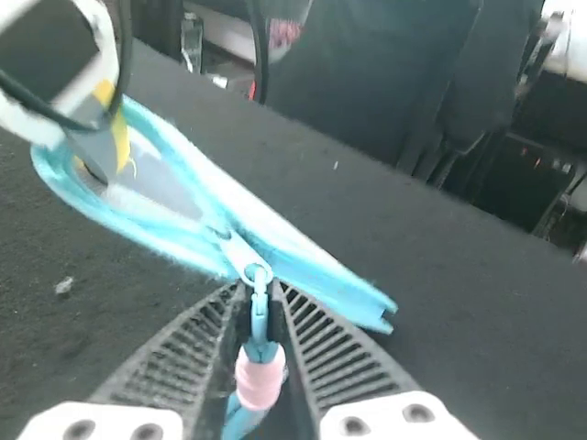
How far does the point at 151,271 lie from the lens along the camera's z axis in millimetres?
301

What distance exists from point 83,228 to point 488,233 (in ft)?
1.18

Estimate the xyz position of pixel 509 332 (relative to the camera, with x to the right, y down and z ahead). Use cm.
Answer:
(16.7, 8.7, 31.3)

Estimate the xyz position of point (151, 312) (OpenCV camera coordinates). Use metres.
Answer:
(-0.090, 0.063, 0.276)

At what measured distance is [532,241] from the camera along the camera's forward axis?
1.317 ft

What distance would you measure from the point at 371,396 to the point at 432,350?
0.23 m

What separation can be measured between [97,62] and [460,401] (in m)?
0.27

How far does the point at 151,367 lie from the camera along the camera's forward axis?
92mm

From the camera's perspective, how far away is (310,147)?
46.7cm

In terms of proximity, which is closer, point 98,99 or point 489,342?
point 98,99

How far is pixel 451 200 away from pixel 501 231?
5.5 centimetres

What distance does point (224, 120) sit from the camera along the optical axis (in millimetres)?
482

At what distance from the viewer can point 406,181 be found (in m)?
0.44

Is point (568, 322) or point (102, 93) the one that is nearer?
point (102, 93)

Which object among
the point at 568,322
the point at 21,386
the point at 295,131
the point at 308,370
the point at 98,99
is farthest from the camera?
the point at 295,131

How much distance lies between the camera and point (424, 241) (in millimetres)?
375

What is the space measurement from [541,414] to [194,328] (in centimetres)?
26.5

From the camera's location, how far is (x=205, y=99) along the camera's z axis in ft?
1.69

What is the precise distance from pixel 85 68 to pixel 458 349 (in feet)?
0.93

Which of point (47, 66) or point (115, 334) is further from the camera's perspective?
point (115, 334)

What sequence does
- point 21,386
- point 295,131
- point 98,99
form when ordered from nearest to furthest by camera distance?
1. point 98,99
2. point 21,386
3. point 295,131

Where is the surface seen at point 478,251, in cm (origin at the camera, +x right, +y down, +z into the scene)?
(17.3, 3.2, 37.7)

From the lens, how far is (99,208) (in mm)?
166
